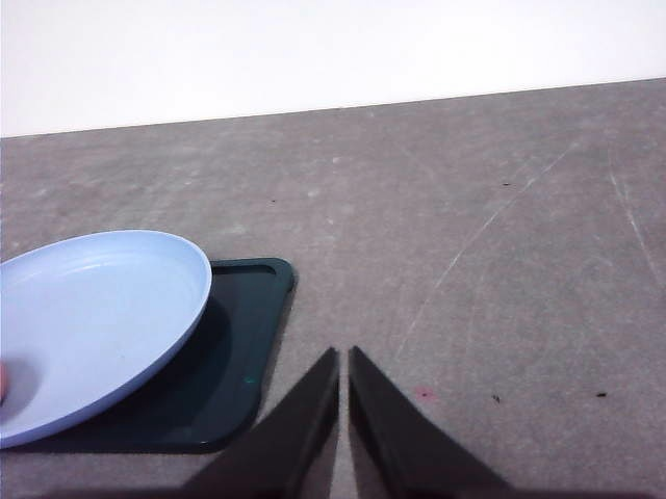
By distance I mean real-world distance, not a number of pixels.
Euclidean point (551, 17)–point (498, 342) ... 0.525 meters.
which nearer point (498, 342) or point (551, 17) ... Point (498, 342).
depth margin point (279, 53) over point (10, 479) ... 0.420 meters.
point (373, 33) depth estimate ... 0.639 meters.
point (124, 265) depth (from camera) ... 0.370 meters.
